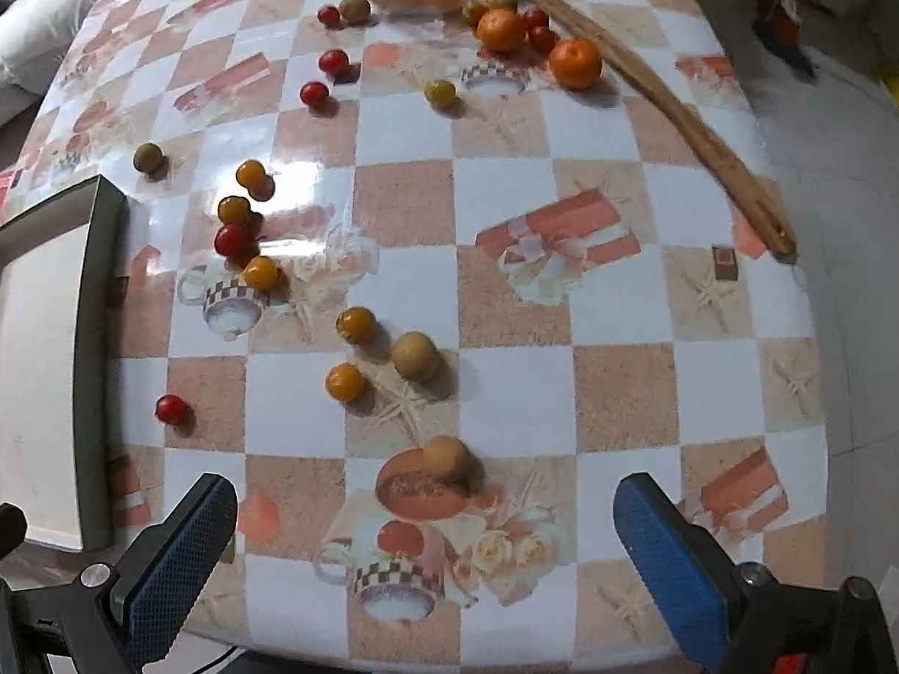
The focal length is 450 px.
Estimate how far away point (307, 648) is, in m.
0.227
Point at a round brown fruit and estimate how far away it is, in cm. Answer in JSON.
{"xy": [354, 324], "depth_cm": 24.7}
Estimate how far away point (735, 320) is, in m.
0.240
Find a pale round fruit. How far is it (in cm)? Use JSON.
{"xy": [416, 357], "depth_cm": 23.7}
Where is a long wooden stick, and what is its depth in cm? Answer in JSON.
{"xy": [761, 209], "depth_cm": 23.9}
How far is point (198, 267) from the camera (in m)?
0.286
